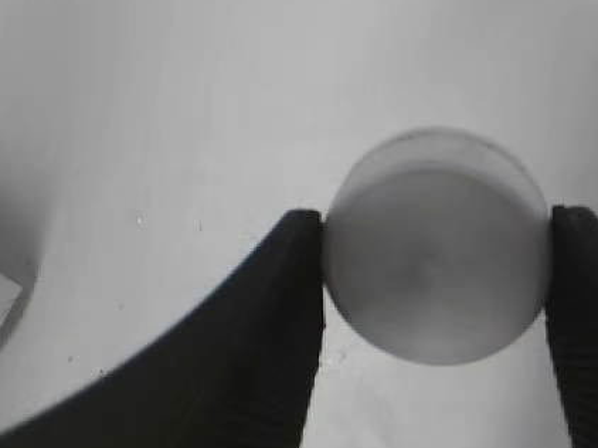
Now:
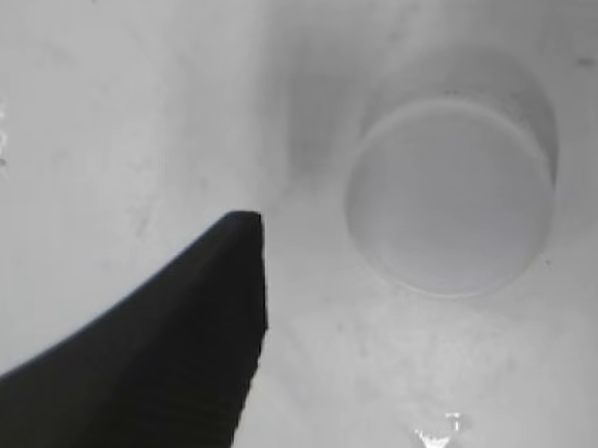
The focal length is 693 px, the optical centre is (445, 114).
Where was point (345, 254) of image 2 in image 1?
[424, 386]
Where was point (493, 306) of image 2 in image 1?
[478, 420]
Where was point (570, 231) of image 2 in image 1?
[515, 395]
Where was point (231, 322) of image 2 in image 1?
on the gripper
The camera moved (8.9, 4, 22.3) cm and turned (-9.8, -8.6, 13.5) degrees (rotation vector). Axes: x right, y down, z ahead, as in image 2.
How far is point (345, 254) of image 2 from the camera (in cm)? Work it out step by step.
Same point in image 1: (424, 386)
Lens distortion: small
Corrected for the turn = (424, 386) rotated by (9.8, 8.6, -13.5) degrees = (575, 246)
Parallax in x = 575 - 345 = 230 px
Pixels from centre = 575 - 445 = 130 px
Depth = (focal length * move right - pixels from centre * move ahead) / parallax = (693 * 8.9 - 130 * 22.3) / 230 = (6167.7 - 2899) / 230 = 3268.7 / 230 = 14.2 cm
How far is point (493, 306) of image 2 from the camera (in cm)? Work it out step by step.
Same point in image 1: (478, 420)
Lens distortion: small
Corrected for the turn = (478, 420) rotated by (9.8, 8.6, -13.5) degrees = (634, 266)
Parallax in x = 634 - 493 = 141 px
Pixels from centre = 634 - 445 = 189 px
Depth = (focal length * move right - pixels from centre * move ahead) / parallax = (693 * 8.9 - 189 * 22.3) / 141 = (6167.7 - 4214.7) / 141 = 1953 / 141 = 13.9 cm
